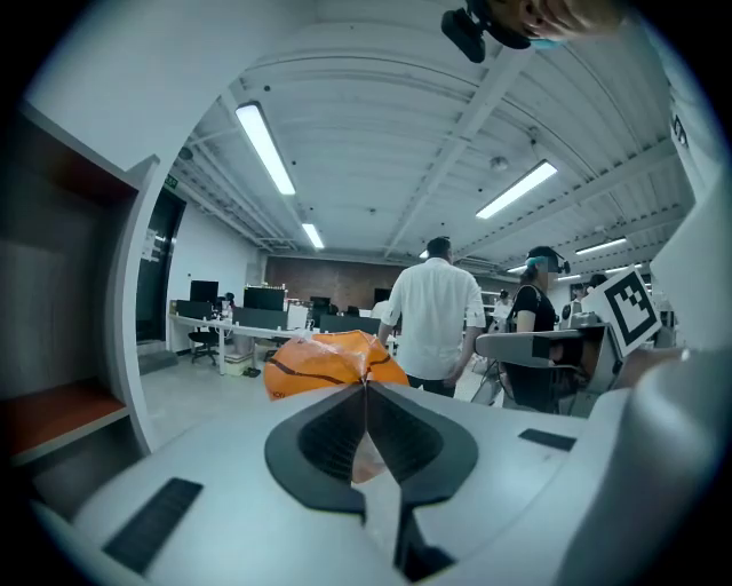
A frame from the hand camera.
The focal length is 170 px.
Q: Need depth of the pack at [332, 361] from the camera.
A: about 11.7 centimetres
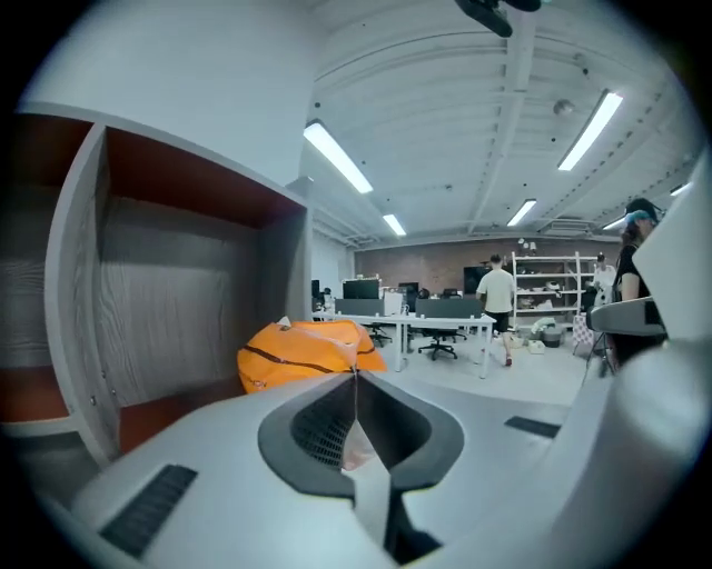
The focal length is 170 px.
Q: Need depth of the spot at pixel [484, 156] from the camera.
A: about 169.9 centimetres
